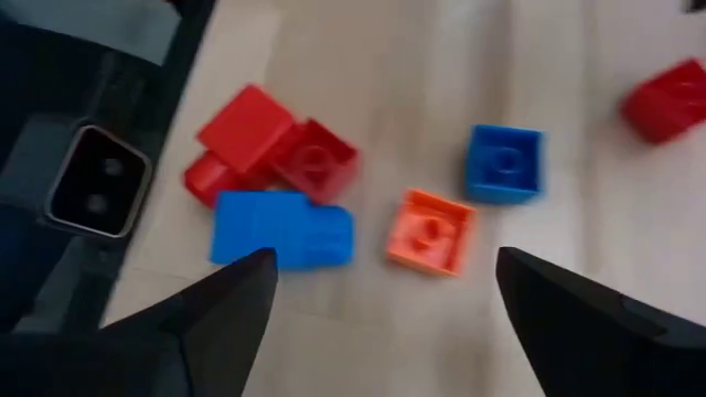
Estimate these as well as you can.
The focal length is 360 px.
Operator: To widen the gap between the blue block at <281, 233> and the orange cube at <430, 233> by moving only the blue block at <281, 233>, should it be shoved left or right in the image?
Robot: left
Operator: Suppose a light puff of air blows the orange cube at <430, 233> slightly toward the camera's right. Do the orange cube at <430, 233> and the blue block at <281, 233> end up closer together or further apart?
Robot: further apart
